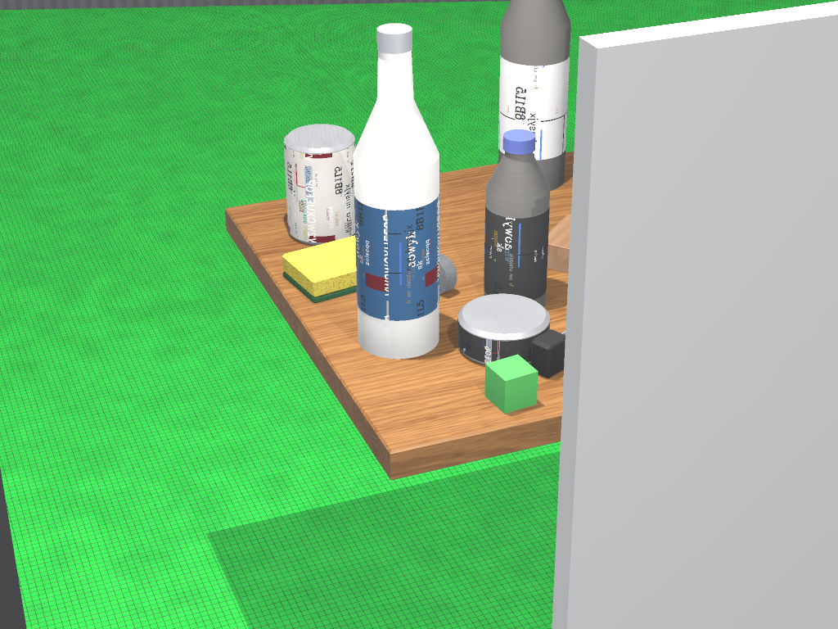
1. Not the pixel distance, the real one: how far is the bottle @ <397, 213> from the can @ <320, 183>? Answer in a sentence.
Measured point to point, the bottle @ <397, 213> and the can @ <320, 183> are 0.26 metres apart.
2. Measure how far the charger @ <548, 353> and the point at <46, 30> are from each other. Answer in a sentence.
The Euclidean distance from the charger @ <548, 353> to the point at <46, 30> measures 3.11 metres.
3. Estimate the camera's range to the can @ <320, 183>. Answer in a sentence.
The distance from the camera to the can @ <320, 183> is 1.58 metres.
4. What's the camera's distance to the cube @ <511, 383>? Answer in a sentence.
The cube @ <511, 383> appears at a camera distance of 1.32 metres.
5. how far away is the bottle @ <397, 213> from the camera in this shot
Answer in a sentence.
From the lens, the bottle @ <397, 213> is about 1.34 metres away.
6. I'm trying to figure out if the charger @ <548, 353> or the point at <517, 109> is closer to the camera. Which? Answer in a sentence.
Between the charger @ <548, 353> and the point at <517, 109>, the one closer to the camera is the charger @ <548, 353>.
